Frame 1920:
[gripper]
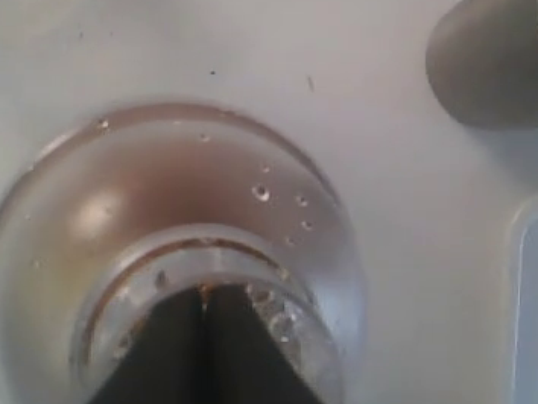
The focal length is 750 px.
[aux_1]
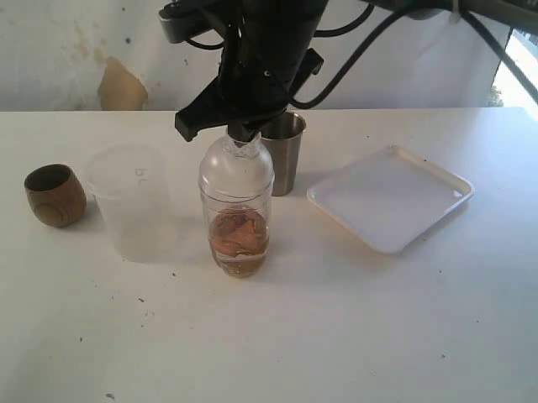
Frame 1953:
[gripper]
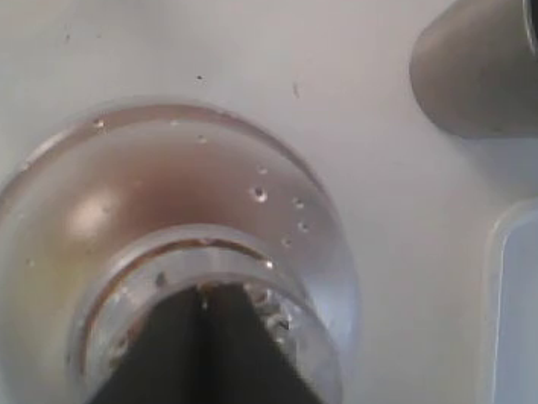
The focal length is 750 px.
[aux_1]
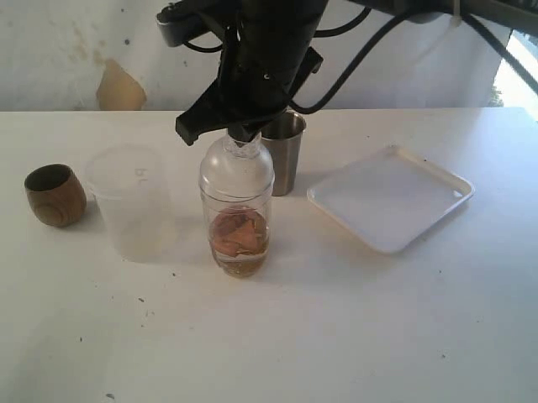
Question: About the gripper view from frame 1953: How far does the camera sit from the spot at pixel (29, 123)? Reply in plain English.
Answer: Approximately 30.0 centimeters.

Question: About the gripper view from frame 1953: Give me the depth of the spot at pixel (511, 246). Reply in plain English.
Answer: Approximately 33.8 centimeters.

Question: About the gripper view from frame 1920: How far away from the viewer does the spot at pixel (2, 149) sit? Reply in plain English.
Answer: 30.6 centimeters or so.

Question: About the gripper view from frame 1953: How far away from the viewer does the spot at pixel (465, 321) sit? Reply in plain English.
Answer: 33.5 centimeters or so.

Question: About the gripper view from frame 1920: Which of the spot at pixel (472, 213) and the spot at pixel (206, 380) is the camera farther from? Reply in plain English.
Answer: The spot at pixel (472, 213), I'd say.

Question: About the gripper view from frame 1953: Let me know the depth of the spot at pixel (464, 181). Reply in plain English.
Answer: 33.5 centimeters or so.

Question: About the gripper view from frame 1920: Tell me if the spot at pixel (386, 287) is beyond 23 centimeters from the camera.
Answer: yes

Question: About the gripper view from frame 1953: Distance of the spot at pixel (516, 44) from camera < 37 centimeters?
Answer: yes

